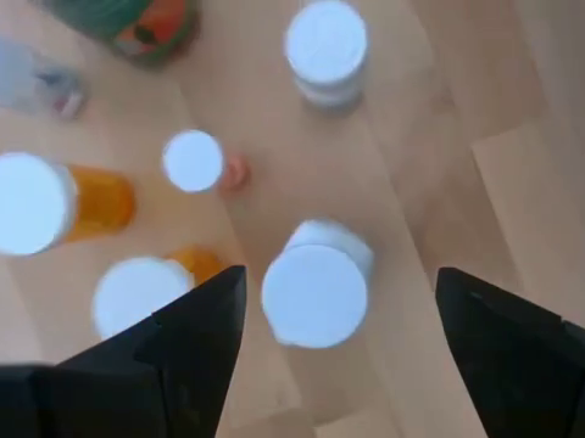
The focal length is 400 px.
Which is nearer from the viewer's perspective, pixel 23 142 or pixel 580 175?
pixel 580 175

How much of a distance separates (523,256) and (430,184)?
0.211 ft

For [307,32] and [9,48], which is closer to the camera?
[307,32]

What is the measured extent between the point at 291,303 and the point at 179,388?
8.2 cm

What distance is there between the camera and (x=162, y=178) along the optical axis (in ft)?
0.767

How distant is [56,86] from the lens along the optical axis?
0.705 feet

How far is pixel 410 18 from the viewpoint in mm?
212

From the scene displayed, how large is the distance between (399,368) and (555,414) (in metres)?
0.173

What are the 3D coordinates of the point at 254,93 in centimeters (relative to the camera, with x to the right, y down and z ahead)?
(-2.1, -7.1, 22.5)

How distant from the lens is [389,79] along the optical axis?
0.216 metres

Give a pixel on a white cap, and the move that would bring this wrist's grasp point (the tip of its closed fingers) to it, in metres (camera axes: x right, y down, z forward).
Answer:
(315, 293), offset (-0.006, 0.008, 0.036)

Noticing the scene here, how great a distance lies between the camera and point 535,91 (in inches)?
8.12

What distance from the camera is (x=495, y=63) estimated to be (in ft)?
0.682

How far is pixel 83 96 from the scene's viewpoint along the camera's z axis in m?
0.234

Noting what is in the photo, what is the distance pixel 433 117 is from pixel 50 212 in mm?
192

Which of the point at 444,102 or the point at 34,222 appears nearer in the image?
the point at 34,222

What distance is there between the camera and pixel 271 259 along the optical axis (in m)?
0.230

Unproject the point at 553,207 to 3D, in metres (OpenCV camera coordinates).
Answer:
(0.142, -0.006, 0.209)
